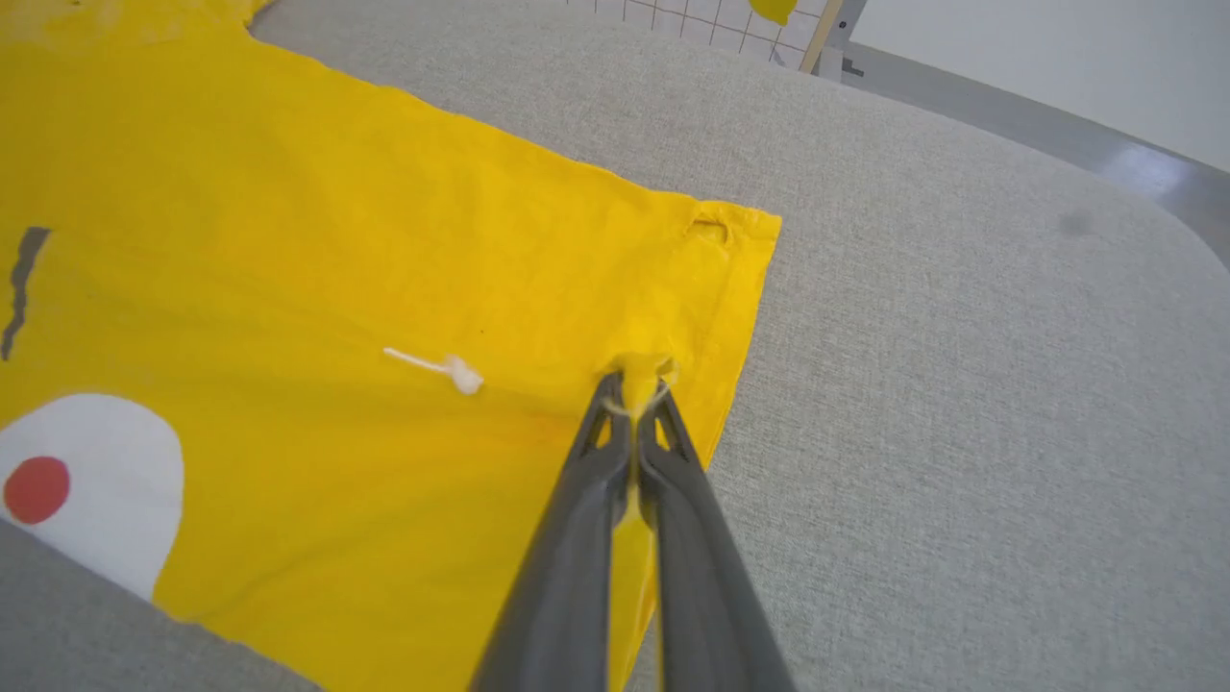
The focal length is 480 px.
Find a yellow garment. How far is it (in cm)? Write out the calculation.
Location: (301, 222)
Opposite edges: (193, 621), (410, 96)
Span in pixels = sqrt((410 - 193)^2 + (621 - 96)^2) = 568 px
Actual span ≈ 23.0 cm
Distance from the camera = focal length * actual span / span in pixels = 480 * 23.0 / 568 = 19.4 cm
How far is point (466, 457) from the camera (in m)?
0.163
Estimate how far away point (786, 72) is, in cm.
30.2
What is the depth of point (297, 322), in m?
0.176
